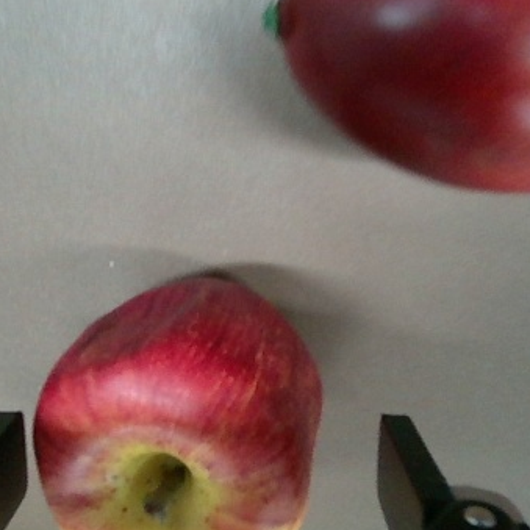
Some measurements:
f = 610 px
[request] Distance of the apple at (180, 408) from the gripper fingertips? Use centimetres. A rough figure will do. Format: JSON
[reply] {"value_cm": 5}
